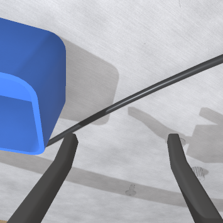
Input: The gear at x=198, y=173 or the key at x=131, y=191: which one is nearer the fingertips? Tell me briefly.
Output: I'd say the gear.
